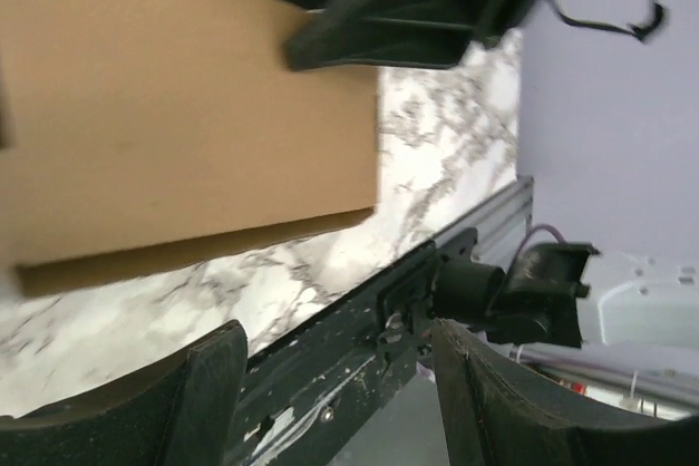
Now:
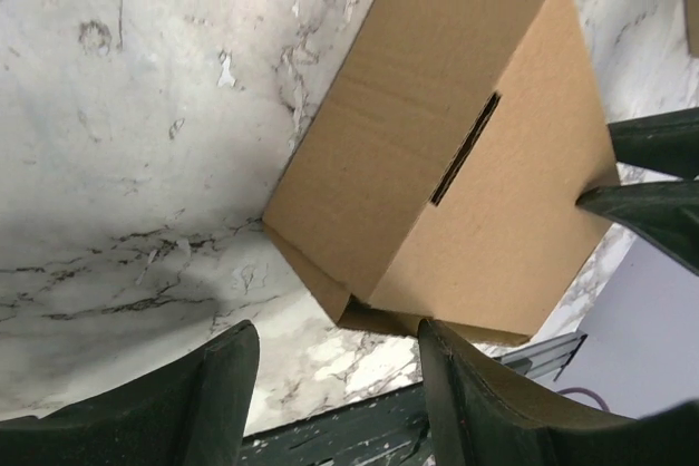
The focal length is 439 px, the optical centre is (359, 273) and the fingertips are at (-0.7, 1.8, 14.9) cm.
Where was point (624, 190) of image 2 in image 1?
[303, 32]
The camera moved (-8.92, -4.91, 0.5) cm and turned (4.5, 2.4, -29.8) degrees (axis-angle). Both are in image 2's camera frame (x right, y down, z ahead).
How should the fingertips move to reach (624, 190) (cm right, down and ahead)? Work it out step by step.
In image 1: (303, 32)
Lens distortion: small
Corrected for the turn = (303, 32) rotated by (-4.5, -2.4, 29.8) degrees = (402, 73)
Parallax in x = 402 - 624 = -222 px
Pixels from centre = 402 - 359 = 43 px
Depth = (focal length · move right - pixels from centre · move ahead) / parallax = (439 · (-8.92) - 43 · 0.5) / (-222) = (-3915.88 - 21.5) / (-222) = -3937.38 / (-222) = 17.7 cm
Right of the camera = (x - centre x) · depth / focal length = (624 - 359) · 17.7 / 439 = 10.7 cm
Down from the camera = (y - centre y) · depth / focal length = (190 - 273) · 17.7 / 439 = -3.3 cm
Offset = (right, down, depth) - fingertips = (10.7, -3.3, 17.7) - (-0.7, 1.8, 14.9) = (11.4, -5.1, 2.8) cm
If I closed now, would that point be between the fingertips? no
